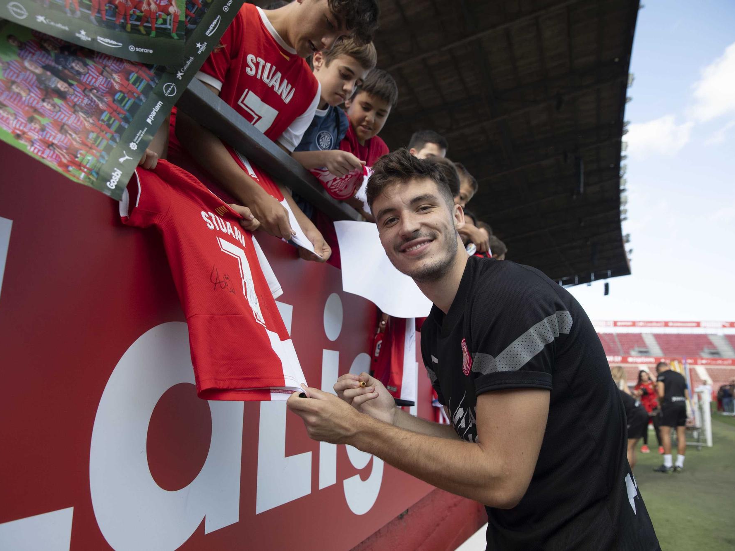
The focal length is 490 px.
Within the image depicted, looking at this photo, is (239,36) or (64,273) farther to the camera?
(239,36)

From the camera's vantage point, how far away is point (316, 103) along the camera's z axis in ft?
5.92

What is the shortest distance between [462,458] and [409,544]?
1.71 metres

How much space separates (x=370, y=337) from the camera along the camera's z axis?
7.84 feet

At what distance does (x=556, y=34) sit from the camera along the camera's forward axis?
8308mm

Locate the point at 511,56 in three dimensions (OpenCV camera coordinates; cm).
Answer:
(254, -388, 884)

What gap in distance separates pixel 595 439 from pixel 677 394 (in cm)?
756

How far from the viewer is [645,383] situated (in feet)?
34.6

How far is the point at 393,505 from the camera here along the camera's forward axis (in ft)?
8.19

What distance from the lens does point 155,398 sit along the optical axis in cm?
117

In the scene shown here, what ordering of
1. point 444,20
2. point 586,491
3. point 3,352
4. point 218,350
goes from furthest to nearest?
point 444,20 → point 586,491 → point 218,350 → point 3,352

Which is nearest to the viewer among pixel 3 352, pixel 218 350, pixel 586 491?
pixel 3 352

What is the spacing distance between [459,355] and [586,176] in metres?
13.7

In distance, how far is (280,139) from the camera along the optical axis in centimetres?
180

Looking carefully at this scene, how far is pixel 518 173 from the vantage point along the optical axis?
13.2 meters

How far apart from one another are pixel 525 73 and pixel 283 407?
9355mm

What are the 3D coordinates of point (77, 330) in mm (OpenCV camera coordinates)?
(-594, 113, 992)

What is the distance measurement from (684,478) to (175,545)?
757 centimetres

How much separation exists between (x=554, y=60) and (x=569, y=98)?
1092 mm

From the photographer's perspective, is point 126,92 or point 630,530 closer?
point 126,92

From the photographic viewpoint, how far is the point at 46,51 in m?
0.75

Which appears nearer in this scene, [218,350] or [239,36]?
[218,350]

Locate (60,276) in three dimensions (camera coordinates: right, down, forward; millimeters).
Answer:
(-610, 2, 961)
